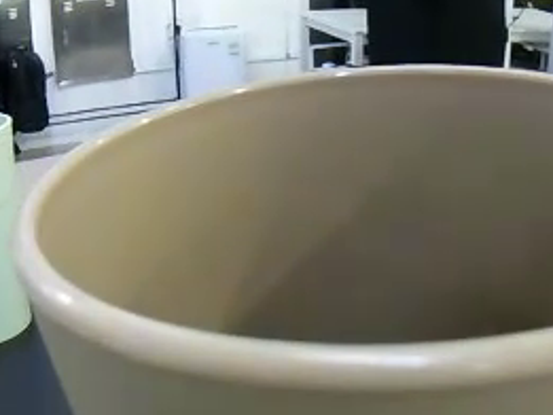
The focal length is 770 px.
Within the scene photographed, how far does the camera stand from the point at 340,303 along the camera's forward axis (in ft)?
0.409

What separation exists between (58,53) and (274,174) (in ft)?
13.735

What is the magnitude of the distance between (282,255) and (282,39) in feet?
14.296

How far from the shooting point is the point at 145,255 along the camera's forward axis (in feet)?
0.344

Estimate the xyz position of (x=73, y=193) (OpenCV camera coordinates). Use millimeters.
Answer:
(-25, -2, 92)

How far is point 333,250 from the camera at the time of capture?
122mm

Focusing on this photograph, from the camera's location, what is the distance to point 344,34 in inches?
126.45

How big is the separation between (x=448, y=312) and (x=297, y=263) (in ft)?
0.085

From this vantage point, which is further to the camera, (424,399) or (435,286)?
(435,286)

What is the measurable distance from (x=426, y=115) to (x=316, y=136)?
17mm

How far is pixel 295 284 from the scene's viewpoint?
0.122 meters

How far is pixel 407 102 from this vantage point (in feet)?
0.374

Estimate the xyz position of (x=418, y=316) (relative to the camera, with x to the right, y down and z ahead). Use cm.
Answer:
(2.3, 1.8, 12.4)

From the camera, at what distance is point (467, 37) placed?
2167 mm

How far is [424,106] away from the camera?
4.46 inches

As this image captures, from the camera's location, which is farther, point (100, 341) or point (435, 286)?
point (435, 286)

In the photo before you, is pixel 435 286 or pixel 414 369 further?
pixel 435 286

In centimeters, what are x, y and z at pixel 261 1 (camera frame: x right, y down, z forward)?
(-10.5, -116.8, 425.4)

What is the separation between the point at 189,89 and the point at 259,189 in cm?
409.2

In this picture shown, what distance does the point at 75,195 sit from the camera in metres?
0.092
